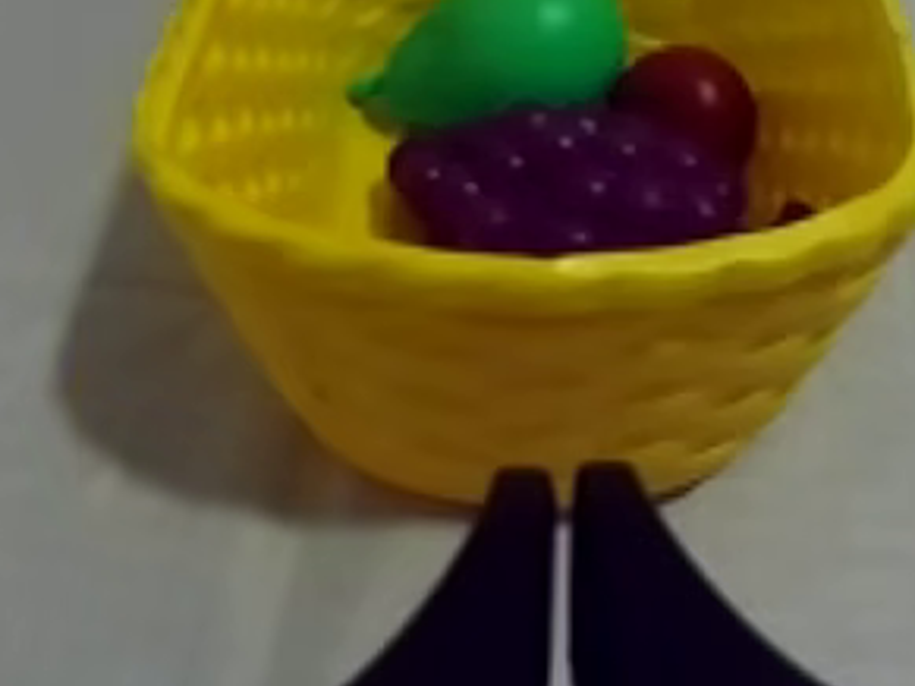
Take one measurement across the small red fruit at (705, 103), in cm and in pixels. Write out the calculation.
Physical size ≈ 4.6 cm
Endpoints: (634, 61), (756, 133)
Size in pixels = √((756 - 634)² + (133 - 61)²) = 142 px
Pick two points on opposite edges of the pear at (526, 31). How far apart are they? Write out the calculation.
Physical size ≈ 8.2 cm
Endpoints: (391, 52), (624, 16)
Size in pixels = √((624 - 391)² + (52 - 16)²) = 236 px
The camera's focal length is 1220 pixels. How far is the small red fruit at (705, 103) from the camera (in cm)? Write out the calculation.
Depth = focal length · physical size / size in pixels = 1220 · 4.6 / 142 = 39.5 cm
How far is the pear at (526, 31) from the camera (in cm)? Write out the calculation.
Depth = focal length · physical size / size in pixels = 1220 · 8.2 / 236 = 42.4 cm
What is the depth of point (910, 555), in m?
0.30
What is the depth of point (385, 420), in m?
0.28
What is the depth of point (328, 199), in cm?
39.9
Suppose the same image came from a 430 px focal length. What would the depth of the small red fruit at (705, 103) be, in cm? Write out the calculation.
Depth = focal length · physical size / size in pixels = 430 · 4.6 / 142 = 13.9 cm
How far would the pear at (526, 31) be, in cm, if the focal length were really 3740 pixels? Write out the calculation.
Depth = focal length · physical size / size in pixels = 3740 · 8.2 / 236 = 129.9 cm
